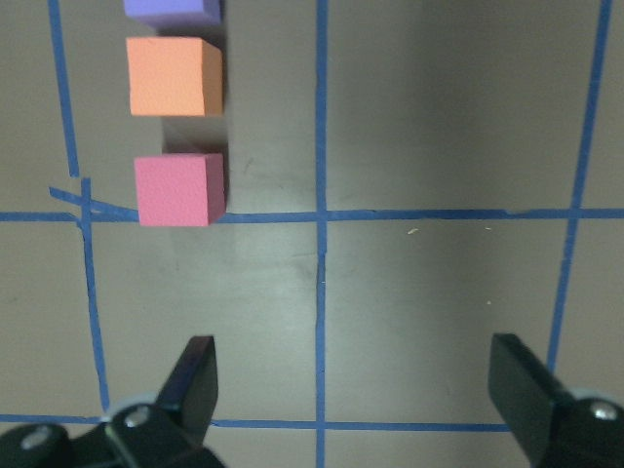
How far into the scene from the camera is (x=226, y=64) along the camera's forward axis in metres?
0.409

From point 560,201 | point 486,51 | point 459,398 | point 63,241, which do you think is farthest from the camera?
point 459,398

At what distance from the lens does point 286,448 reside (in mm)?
515

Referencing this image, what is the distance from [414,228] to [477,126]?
0.110 meters

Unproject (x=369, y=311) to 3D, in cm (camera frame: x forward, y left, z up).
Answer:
(46.8, -5.0, -8.1)

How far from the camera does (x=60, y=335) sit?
0.488 meters

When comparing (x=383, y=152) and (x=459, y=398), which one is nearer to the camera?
(x=383, y=152)

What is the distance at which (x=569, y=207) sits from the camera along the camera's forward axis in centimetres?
43.2

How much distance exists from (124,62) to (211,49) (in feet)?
0.314

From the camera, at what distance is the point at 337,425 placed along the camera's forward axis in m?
0.505

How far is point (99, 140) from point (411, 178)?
11.69 inches

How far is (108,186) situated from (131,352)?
0.180 meters

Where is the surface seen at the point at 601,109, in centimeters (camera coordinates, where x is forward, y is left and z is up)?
(40.8, -25.2, 11.0)

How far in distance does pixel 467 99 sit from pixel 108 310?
16.25 inches

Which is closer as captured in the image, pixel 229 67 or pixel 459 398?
pixel 229 67

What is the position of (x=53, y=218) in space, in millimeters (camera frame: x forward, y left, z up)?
(453, 266, 13)

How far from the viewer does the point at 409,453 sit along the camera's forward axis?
510mm

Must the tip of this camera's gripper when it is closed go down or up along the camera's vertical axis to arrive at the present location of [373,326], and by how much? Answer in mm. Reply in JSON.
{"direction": "down", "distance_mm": 58}

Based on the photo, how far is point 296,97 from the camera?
1.359ft

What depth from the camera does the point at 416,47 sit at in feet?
1.310

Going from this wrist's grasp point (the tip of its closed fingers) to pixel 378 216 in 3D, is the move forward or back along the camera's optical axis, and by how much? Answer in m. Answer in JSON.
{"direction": "forward", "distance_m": 0.282}

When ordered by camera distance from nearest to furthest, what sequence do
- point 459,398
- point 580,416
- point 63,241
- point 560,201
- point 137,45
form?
point 580,416 → point 137,45 → point 560,201 → point 63,241 → point 459,398

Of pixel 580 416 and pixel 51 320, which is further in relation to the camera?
pixel 51 320

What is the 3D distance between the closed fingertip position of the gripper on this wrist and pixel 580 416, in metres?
0.076

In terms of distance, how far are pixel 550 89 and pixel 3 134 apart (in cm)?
50.8

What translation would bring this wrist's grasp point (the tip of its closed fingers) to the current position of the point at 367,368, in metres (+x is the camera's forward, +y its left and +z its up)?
(0.326, -0.038, -0.106)

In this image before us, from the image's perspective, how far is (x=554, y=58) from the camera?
1.305 ft
